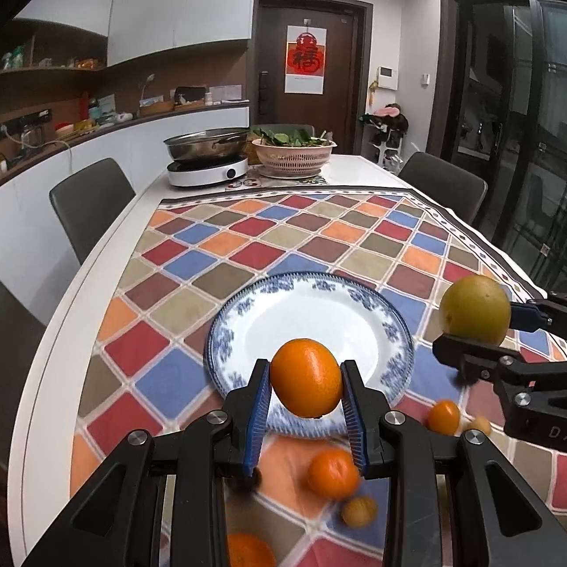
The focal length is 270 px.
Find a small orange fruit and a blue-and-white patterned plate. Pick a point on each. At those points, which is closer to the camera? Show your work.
Small orange fruit: pixel (304, 372), depth ~ 10.2 cm
Blue-and-white patterned plate: pixel (338, 312), depth ~ 32.1 cm
Compare the depths: 10.2 < 32.1
Closer: small orange fruit
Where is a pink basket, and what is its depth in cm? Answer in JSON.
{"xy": [282, 159], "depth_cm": 65.9}
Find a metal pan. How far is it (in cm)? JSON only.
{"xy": [214, 144], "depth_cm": 59.0}
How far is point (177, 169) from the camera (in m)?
0.640
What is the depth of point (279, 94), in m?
1.766
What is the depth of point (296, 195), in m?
0.629
